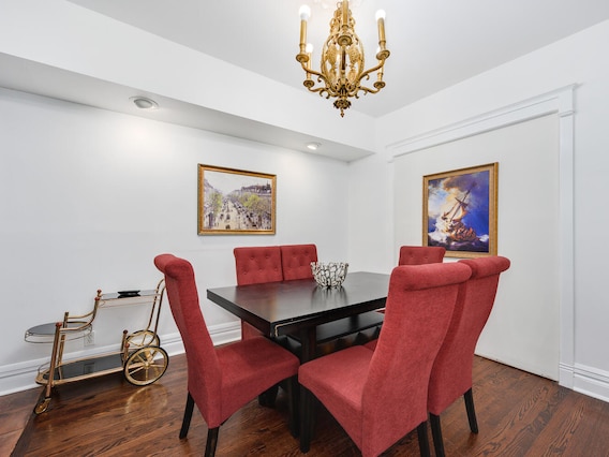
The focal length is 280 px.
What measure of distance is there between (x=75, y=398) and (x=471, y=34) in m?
4.08

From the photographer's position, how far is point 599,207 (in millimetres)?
2012

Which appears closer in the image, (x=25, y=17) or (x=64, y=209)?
(x=25, y=17)

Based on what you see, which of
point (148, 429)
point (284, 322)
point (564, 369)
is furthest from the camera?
point (564, 369)

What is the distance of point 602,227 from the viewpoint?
2.00 meters

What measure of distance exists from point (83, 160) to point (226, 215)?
4.31 ft

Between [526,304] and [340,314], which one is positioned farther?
[526,304]

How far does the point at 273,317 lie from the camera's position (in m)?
1.43

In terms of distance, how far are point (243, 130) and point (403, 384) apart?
109 inches

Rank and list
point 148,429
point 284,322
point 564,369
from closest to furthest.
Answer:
point 284,322 → point 148,429 → point 564,369

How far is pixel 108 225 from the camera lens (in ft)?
8.59

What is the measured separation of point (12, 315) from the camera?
229 centimetres

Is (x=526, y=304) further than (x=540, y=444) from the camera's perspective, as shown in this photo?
Yes

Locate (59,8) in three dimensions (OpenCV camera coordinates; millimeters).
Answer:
(-1664, -1505, 2015)

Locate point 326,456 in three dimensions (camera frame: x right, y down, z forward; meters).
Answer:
(0.12, 1.20, 1.49)

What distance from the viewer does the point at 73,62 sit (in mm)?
2042

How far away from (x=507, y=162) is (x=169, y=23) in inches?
122

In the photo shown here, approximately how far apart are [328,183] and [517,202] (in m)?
2.30

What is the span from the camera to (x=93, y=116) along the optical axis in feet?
8.42

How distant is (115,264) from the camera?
2.64m

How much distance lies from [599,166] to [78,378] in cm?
413

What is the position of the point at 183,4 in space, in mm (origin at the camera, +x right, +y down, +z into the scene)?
(-846, -1582, 2045)

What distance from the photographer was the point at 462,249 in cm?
287
